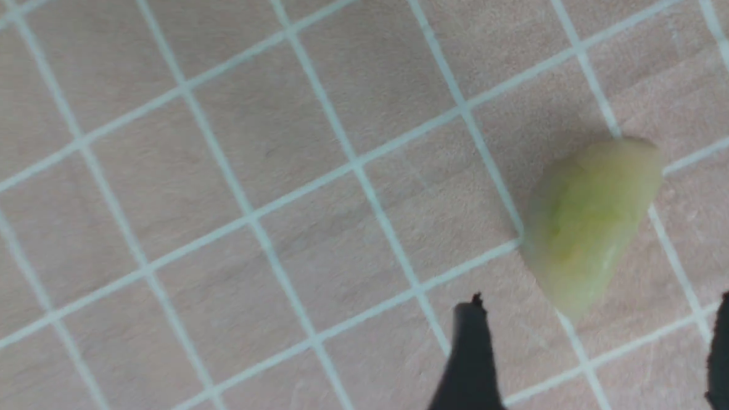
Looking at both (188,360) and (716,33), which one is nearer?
(716,33)

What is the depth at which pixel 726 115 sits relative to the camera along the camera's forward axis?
185 millimetres

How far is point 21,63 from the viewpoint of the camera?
204 millimetres

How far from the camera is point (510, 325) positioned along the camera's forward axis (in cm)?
19.8

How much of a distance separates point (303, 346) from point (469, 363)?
12.5 centimetres

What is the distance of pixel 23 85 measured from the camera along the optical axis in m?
0.205

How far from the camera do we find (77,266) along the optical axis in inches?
8.27

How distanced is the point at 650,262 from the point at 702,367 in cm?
4.3

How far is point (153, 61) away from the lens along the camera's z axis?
0.652 feet

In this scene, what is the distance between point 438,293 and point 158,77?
0.409ft

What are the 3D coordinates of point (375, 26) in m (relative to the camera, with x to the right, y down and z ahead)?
(0.004, -0.060, 0.189)

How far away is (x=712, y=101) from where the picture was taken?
185mm

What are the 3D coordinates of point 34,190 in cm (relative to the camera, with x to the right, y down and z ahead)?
(-12.0, -0.5, 20.8)

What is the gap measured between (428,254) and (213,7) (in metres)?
0.113

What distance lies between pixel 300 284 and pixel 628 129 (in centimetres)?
12.5

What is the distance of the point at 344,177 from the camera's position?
0.645 feet

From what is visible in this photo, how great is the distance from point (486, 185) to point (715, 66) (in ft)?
0.277

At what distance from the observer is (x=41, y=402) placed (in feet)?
0.715

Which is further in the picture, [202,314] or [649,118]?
[202,314]

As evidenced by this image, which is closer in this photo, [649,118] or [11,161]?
[649,118]

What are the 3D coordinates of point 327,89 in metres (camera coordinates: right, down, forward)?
(-0.013, -0.040, 0.193)
